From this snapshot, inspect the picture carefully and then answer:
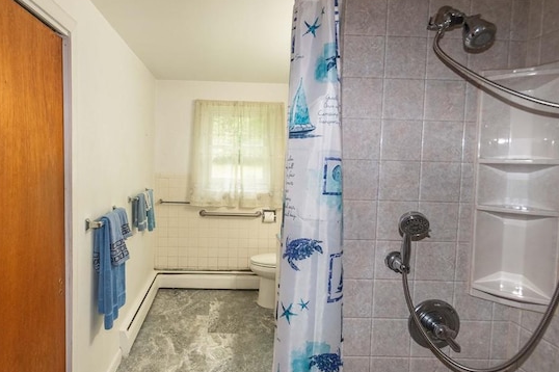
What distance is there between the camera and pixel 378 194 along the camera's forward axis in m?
1.12

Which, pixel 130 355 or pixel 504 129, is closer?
pixel 504 129

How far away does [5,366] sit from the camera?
95 cm

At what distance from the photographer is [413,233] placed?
1058 mm

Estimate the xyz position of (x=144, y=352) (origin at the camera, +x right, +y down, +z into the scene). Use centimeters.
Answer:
(-96, 118, 207)

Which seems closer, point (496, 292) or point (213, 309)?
point (496, 292)

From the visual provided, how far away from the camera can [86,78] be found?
1466 mm

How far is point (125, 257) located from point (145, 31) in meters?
1.45

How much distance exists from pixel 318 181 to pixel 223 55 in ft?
6.08

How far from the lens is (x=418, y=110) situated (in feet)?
3.68

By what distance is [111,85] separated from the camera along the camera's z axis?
1.83m

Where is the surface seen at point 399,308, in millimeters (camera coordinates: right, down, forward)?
(437, 450, 1134)

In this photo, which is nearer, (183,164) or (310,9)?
(310,9)

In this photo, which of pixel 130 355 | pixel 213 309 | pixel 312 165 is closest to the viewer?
pixel 312 165

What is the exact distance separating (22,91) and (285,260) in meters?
1.09

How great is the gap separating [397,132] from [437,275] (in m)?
0.55

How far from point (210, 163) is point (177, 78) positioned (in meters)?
0.93

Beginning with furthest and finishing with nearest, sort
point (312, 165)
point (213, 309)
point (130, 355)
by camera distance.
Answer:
1. point (213, 309)
2. point (130, 355)
3. point (312, 165)

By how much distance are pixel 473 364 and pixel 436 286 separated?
33 cm

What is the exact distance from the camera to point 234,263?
327cm

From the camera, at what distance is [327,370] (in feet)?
3.31

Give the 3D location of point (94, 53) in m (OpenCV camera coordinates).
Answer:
(-0.99, -0.70, 1.57)

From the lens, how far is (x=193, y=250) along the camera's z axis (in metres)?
3.23
